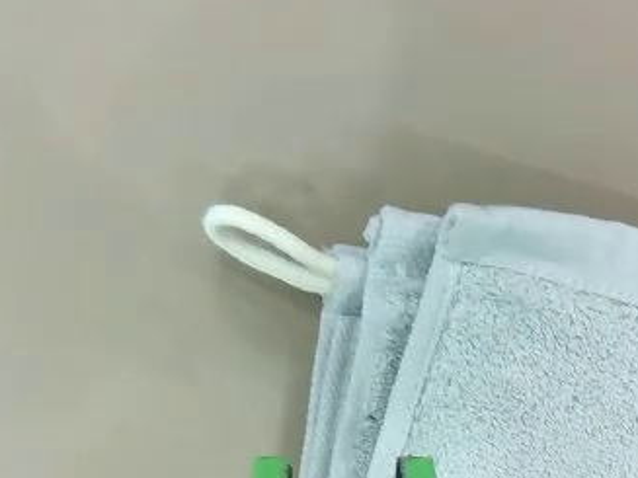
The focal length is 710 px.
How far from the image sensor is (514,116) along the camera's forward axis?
181 mm

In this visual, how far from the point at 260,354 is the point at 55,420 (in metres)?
0.071

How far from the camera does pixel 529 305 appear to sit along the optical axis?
16.6 cm

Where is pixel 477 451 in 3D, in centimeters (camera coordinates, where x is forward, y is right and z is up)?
(17.3, 4.1, -5.5)

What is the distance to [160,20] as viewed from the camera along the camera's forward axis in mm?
190

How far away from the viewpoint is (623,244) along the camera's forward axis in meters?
0.160

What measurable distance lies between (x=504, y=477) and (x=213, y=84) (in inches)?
5.17

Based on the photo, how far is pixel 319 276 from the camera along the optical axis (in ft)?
0.606

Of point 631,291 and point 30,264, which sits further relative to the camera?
point 30,264

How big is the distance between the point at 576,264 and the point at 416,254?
3.9 cm

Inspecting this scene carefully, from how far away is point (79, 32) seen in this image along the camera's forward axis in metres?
0.193

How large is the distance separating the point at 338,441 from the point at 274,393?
2.4 cm

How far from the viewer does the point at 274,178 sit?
19.0 centimetres

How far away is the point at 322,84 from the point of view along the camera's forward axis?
0.186 meters

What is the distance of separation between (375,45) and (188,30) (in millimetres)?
52

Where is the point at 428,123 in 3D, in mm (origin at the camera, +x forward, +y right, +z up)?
(184, 29, 31)

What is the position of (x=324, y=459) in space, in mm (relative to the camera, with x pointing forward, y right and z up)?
(188, 2, -61)

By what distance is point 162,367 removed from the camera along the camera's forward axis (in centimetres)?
19.8

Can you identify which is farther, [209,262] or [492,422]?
[209,262]

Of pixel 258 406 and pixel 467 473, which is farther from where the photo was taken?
pixel 258 406

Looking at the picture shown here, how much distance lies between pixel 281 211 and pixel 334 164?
0.75 inches
